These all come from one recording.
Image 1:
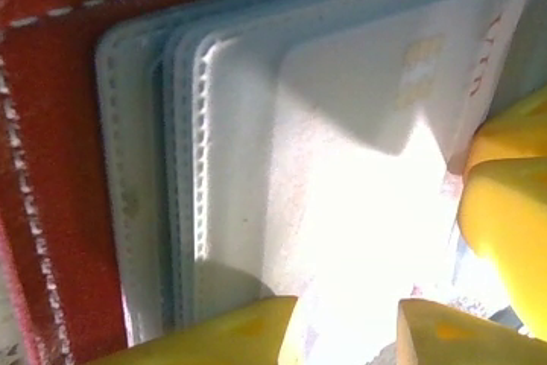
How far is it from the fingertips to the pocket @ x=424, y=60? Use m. 0.04 metres
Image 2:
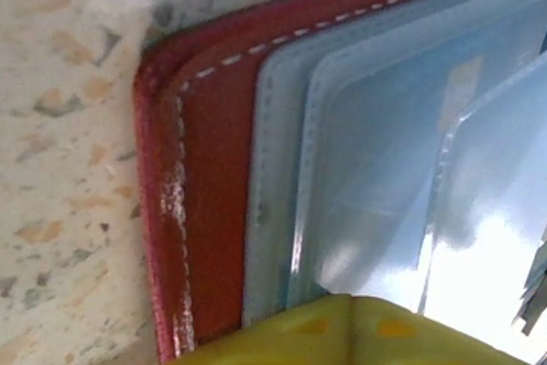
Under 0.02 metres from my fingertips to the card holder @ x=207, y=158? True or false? False
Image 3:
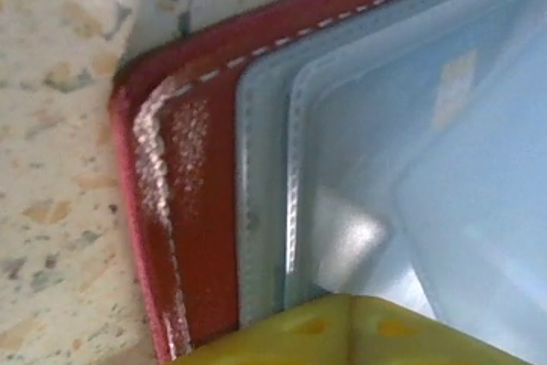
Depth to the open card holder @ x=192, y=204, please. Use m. 0.06 metres
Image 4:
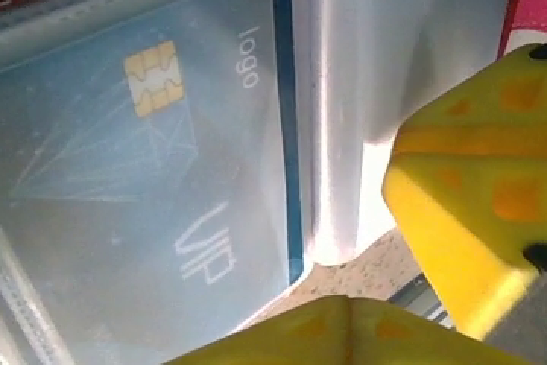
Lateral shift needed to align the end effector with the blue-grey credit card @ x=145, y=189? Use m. 0.03 metres to the left
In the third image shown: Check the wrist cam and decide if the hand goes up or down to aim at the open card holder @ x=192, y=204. Up
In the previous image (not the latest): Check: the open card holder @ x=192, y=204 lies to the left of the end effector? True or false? True
